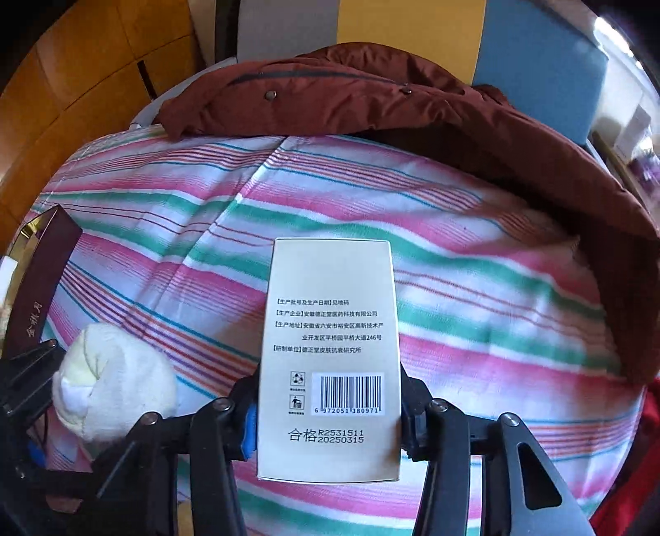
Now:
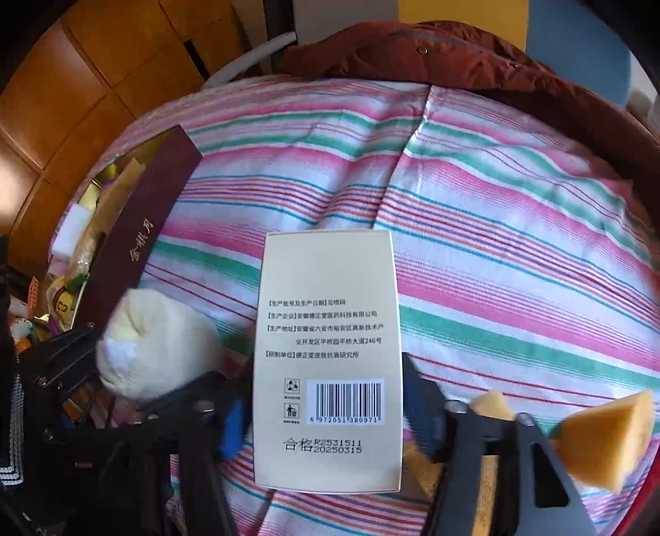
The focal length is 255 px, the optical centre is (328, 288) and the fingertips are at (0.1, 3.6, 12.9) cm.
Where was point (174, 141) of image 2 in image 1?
[54, 225]
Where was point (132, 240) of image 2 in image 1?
[28, 319]
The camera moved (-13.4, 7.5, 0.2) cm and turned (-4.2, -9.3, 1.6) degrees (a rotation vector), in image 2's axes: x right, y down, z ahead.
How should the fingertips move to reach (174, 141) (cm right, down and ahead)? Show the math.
Match in image 1: (54, 225)
Lens distortion: too large to triangulate
Depth by eye ≈ 19.4 cm
Right of the camera ≈ -16.0 cm
Down from the camera ≈ -15.3 cm
From the fingertips = (right, down, depth) - fingertips = (-16.0, -15.3, 19.4) - (0.1, 3.6, 12.9) = (-16.1, -18.9, 6.5) cm
Would the fingertips close on that exact spot? no
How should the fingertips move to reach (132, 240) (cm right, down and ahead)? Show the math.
Match in image 1: (28, 319)
Lens distortion: too large to triangulate
Depth by eye ≈ 17.3 cm
Right of the camera ≈ -17.4 cm
Down from the camera ≈ -4.3 cm
From the fingertips = (right, down, depth) - fingertips = (-17.4, -4.3, 17.3) - (0.1, 3.6, 12.9) = (-17.5, -7.9, 4.4) cm
Would the fingertips close on that exact spot? no
